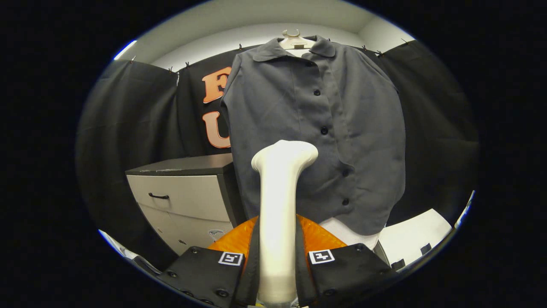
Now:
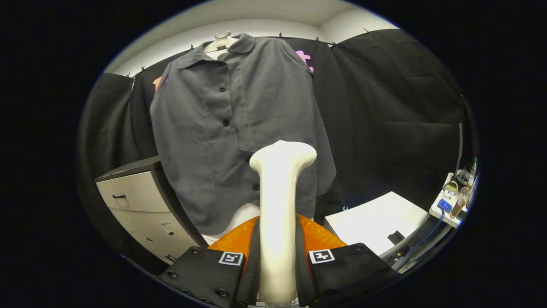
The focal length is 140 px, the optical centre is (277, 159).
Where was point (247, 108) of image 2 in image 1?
[345, 117]
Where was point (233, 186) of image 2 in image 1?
[321, 201]
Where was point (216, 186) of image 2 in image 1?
[303, 199]
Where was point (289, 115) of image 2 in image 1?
[384, 130]
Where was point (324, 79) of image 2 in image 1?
hidden
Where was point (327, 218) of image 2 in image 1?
[381, 232]
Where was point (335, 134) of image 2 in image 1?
hidden
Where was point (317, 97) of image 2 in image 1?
hidden
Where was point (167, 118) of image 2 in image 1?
[247, 116]
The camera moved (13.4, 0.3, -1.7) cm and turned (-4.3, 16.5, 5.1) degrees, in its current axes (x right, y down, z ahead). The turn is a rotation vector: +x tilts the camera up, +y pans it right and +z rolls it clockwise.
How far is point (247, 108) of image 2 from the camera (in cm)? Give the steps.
Match in image 1: (345, 117)
Lens distortion: too large to triangulate
Estimated depth ≈ 31.8 cm
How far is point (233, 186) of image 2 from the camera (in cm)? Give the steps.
Match in image 1: (321, 201)
Lens distortion: too large to triangulate
Estimated depth ≈ 35.2 cm
